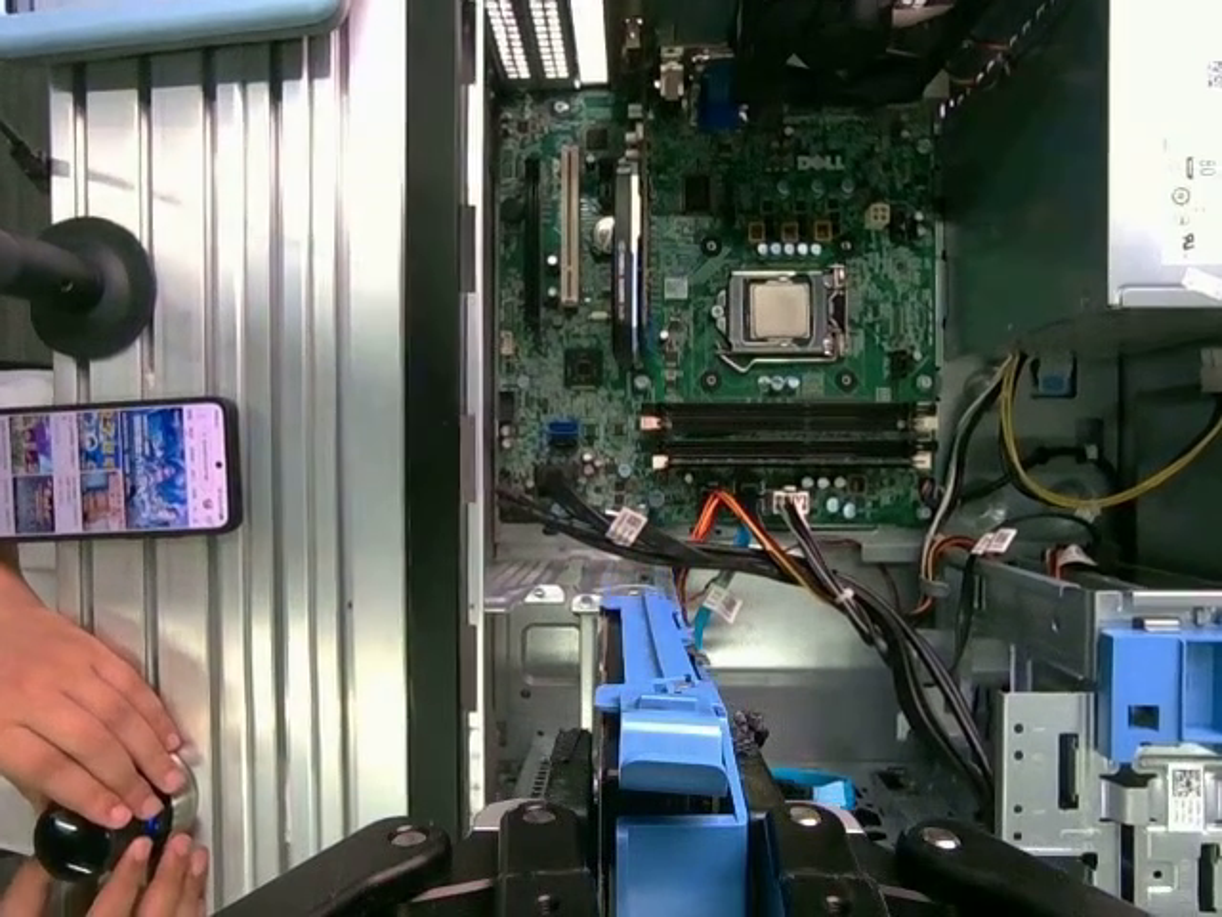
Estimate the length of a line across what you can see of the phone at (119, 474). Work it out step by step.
Actual span ~ 7.7 cm
Edges: (117, 404), (121, 536)
Span in pixels = sqrt((121 - 117)**2 + (536 - 404)**2) = 132 px
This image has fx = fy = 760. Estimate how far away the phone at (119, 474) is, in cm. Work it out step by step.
Distance from the camera = focal length * actual span / span in pixels = 760 * 7.7 / 132 = 44.3 cm
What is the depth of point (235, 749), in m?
0.448
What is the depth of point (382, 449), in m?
0.443
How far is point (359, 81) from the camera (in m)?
0.441
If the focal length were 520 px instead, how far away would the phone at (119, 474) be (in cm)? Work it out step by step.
Distance from the camera = focal length * actual span / span in pixels = 520 * 7.7 / 132 = 30.3 cm
